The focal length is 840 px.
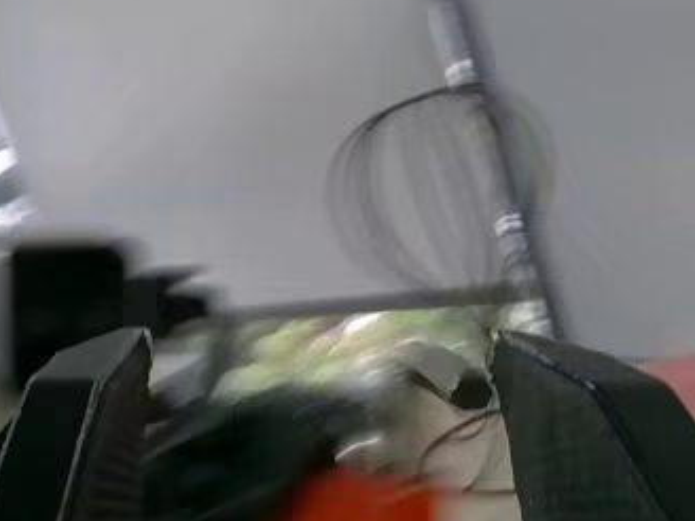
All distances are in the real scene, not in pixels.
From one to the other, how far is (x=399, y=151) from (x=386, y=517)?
0.938 metres

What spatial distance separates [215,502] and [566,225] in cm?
79.8

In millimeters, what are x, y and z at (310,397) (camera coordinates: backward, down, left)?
(-146, 24, 7)

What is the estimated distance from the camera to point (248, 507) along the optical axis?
0.453 ft

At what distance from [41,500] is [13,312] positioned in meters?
0.142

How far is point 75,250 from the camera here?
0.205 metres

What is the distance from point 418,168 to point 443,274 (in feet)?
0.432

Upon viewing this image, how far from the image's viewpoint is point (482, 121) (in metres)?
0.955

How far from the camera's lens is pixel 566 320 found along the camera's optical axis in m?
0.941

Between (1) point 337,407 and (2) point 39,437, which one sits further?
(1) point 337,407

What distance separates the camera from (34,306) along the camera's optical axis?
0.197m

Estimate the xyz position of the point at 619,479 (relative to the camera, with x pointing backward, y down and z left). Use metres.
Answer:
(-0.074, 0.018, -0.023)

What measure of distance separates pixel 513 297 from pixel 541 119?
22.0 cm

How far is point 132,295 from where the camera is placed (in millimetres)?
220

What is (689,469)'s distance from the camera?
7.2 centimetres

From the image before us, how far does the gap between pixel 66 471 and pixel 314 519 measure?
0.076 m

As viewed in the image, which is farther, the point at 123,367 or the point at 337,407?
the point at 337,407

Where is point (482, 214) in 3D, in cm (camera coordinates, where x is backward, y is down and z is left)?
(-99.0, -5.1, -14.9)

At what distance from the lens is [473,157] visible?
97.3 cm

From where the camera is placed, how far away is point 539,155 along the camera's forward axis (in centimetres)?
89.6
